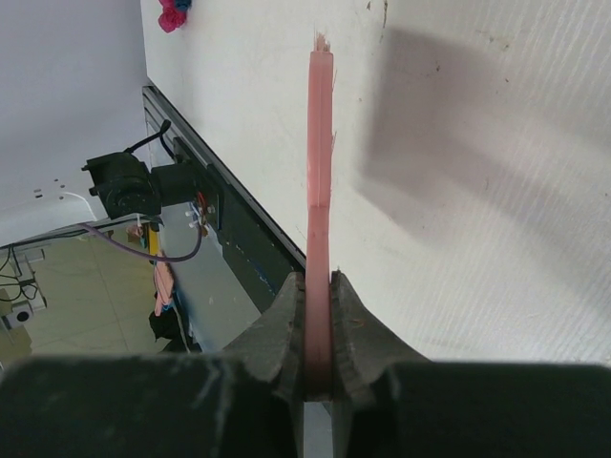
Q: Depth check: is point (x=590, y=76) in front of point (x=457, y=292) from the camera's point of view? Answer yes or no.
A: yes
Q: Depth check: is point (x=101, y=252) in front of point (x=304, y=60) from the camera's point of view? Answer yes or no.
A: no
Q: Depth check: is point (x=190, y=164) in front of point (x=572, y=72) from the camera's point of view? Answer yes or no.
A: no
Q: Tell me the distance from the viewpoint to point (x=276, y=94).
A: 0.396 metres
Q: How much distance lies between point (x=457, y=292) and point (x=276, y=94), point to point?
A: 0.251 metres
